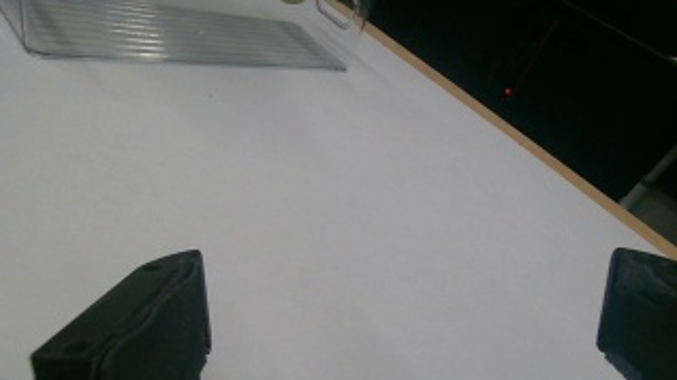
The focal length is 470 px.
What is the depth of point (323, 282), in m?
0.214
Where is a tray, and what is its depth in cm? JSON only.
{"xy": [169, 26], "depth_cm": 34.9}
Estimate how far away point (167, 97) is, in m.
0.279
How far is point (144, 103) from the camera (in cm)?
26.5
